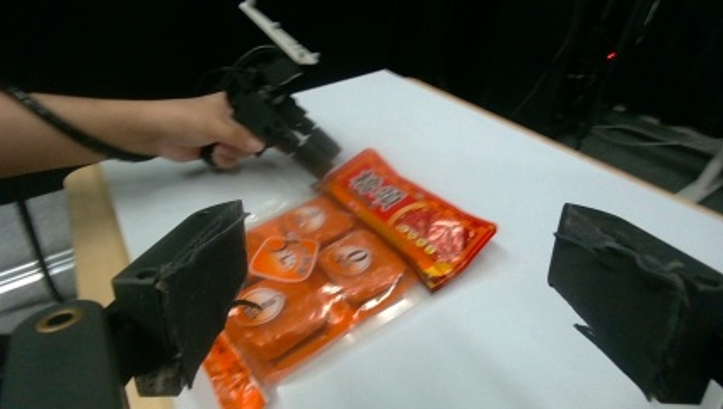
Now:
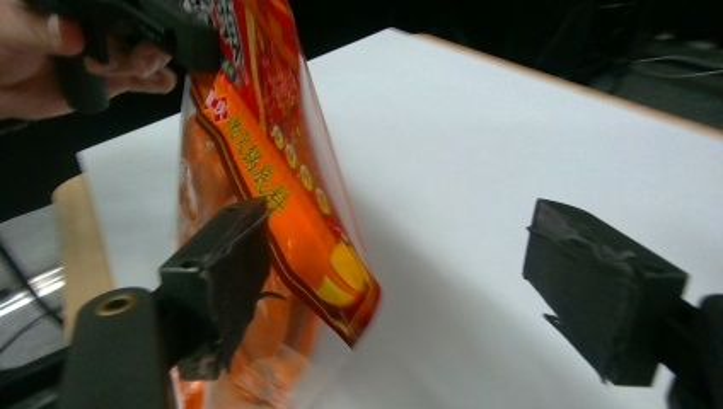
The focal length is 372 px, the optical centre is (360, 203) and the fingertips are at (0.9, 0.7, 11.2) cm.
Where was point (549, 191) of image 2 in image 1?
[532, 221]
